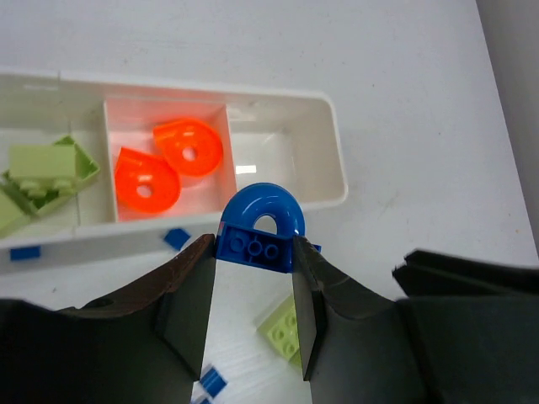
If pixel size alone were used to judge real size, would that method underestimate or overestimate the orange round lego @ (189, 143) relative to the blue arch-shaped plastic brick @ (258, 199)?
Underestimate
With +z pointing forward from the camera, does the orange round lego @ (189, 143) have the greater z coordinate compared with the blue arch-shaped plastic brick @ (258, 199)?
Yes
